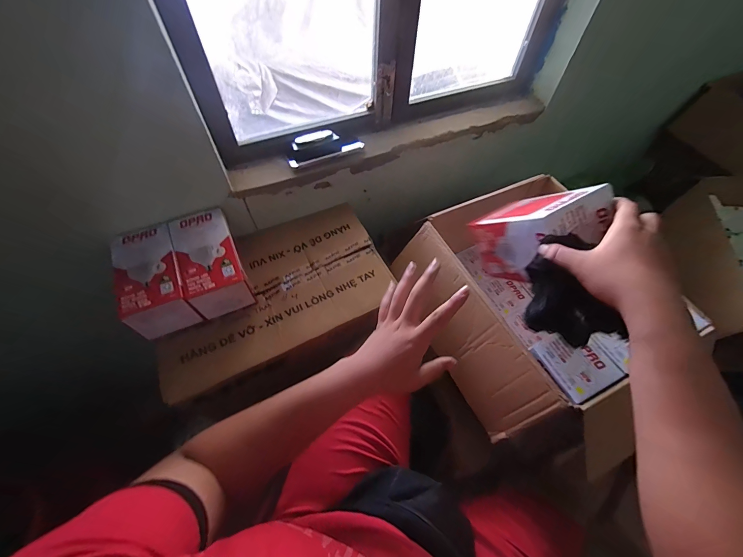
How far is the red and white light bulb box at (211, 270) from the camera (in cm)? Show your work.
Endpoints: (189, 215), (225, 314)
Physical size ≈ 21.0 cm
Apparent size = √((225 - 189)² + (314 - 215)²) = 105 px
Focal length ≈ 330 px
Distance = focal length × physical size / apparent size = 330 × 21.0 / 105 = 66.0 cm
